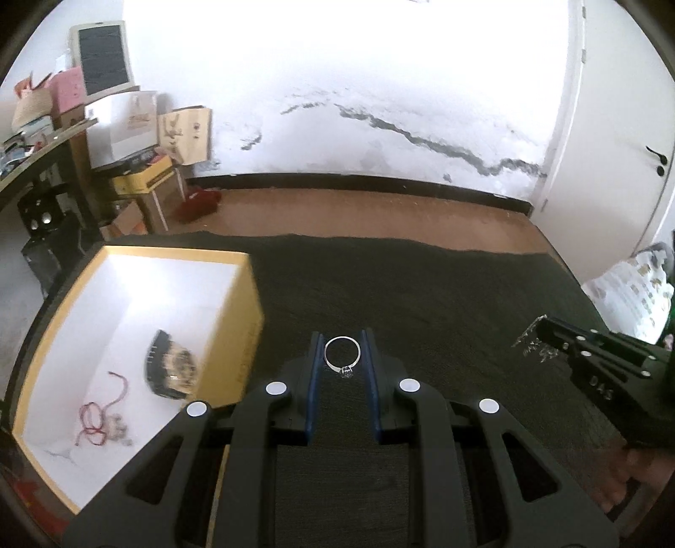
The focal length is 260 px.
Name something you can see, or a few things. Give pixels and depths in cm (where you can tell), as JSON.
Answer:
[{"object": "open yellow box", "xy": [247, 337], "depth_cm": 26.0}, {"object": "thin silver ring", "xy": [341, 353]}, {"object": "red cord", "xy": [99, 411]}]

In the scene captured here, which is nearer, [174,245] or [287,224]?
[174,245]

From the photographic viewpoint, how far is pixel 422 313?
34.5 cm

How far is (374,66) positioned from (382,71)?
0.171 feet

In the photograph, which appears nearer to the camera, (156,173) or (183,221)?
(156,173)

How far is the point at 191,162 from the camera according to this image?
1243 mm

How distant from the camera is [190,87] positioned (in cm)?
104.7

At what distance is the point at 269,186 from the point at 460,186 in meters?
1.241

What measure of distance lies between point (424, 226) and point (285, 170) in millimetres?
891

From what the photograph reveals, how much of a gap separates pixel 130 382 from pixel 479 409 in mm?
362

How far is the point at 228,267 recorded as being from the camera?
0.851 feet

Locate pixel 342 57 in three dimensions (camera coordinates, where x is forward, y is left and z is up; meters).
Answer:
(1.016, -0.022, 1.141)

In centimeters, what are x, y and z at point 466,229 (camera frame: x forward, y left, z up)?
(135.4, -74.0, 25.6)

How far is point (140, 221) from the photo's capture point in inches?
38.44

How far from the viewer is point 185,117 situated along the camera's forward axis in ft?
3.451

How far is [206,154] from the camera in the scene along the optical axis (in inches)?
50.96

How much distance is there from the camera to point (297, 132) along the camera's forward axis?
1320 mm

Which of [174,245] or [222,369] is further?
[174,245]
